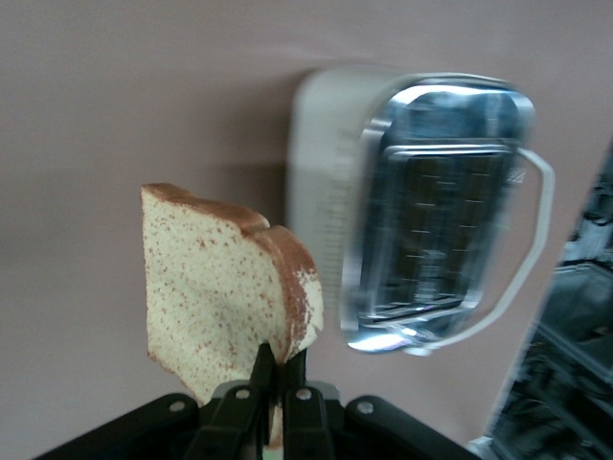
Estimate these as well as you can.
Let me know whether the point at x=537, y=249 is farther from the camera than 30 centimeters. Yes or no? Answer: Yes
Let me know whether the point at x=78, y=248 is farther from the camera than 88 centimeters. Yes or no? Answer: No
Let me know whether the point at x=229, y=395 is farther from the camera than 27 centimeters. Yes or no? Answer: No
